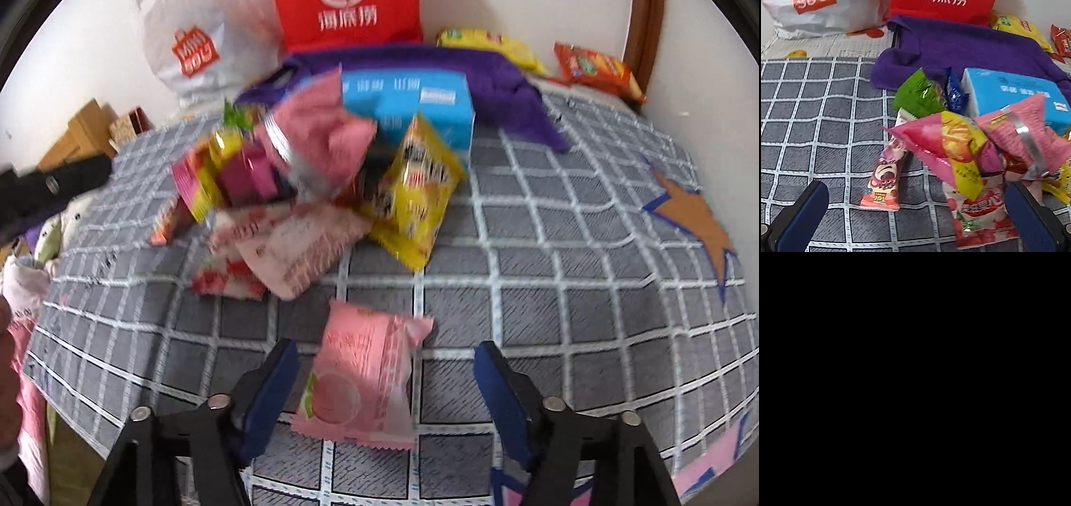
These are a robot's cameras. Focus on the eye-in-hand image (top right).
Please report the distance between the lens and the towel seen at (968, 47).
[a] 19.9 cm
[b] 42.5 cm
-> b
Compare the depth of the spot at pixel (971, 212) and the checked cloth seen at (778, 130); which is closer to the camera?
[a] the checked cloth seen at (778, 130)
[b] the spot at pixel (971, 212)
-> b
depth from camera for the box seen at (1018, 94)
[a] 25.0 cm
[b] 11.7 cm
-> a
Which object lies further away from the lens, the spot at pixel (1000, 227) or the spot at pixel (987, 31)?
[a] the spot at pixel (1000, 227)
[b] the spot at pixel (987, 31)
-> b
